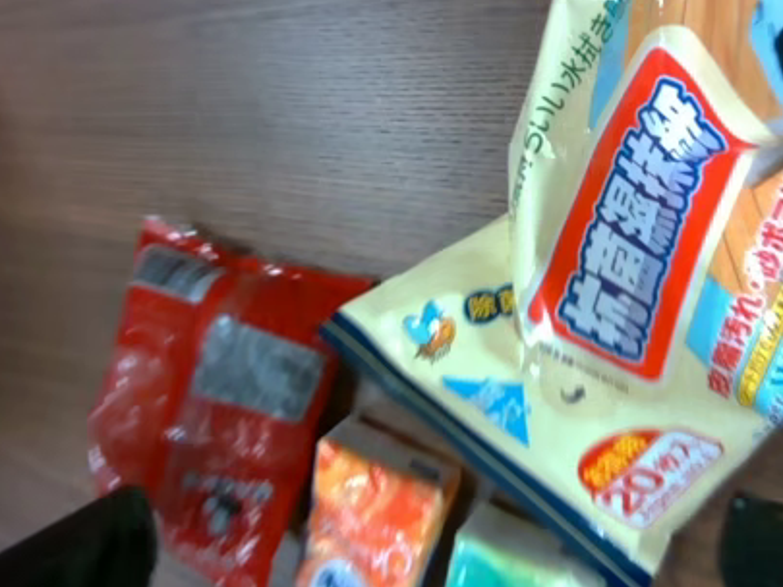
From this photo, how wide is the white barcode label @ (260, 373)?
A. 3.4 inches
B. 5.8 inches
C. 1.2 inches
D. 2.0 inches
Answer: C. 1.2 inches
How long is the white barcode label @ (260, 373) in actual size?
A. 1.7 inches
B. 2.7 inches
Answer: A. 1.7 inches
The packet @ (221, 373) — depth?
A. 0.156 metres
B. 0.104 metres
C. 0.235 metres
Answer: C. 0.235 metres
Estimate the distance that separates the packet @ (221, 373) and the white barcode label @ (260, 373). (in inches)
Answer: 0.6 inches
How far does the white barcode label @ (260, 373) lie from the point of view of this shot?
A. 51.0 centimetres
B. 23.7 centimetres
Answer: B. 23.7 centimetres
